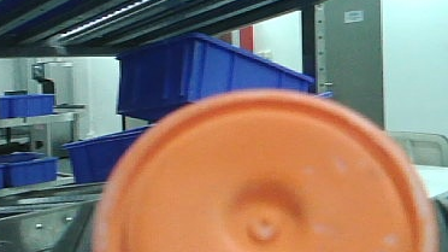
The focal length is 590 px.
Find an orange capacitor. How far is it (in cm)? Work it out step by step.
Position in the image: (263, 244)
Endpoints: (93, 238), (438, 238)
Apparent size = 438 - 93 = 345 px
Physical size ≈ 4.8 cm
Distance from the camera = focal length × physical size / apparent size = 590 × 4.8 / 345 = 8.2 cm
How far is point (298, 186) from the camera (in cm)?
8.5
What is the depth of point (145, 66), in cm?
169.0
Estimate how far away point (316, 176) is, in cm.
8.5
